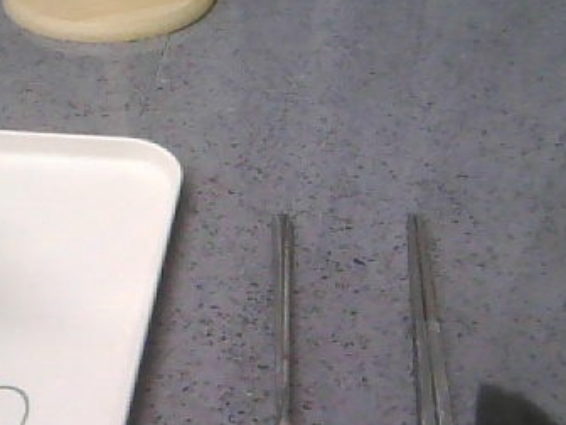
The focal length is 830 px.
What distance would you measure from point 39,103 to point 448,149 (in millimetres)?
233

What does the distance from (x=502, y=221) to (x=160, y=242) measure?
0.541 ft

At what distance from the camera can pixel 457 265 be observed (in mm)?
380

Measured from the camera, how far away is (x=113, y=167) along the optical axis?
16.71 inches

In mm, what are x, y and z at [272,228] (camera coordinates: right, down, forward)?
(-5, 8, 395)

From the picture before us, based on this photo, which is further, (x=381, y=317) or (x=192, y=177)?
(x=192, y=177)

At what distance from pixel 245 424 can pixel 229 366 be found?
2.8 centimetres

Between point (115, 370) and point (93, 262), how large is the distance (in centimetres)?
6.6

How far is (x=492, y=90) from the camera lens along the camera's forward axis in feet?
1.667

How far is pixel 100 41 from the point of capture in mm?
540

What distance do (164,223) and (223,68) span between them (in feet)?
0.568

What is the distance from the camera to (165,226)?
0.372m

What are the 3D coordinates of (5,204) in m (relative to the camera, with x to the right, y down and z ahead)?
(-0.135, -0.004, 0.397)

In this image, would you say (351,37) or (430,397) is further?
(351,37)

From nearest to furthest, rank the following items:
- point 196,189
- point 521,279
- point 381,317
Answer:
point 381,317
point 521,279
point 196,189

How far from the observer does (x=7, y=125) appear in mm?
455

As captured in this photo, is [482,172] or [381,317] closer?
[381,317]

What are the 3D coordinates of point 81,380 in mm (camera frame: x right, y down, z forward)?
(-78, 65, 314)

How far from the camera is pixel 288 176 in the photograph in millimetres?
429

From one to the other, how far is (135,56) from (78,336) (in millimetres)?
245

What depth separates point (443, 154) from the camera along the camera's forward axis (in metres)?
0.452

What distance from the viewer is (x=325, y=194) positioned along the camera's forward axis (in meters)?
0.419

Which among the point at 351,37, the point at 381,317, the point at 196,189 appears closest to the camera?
the point at 381,317
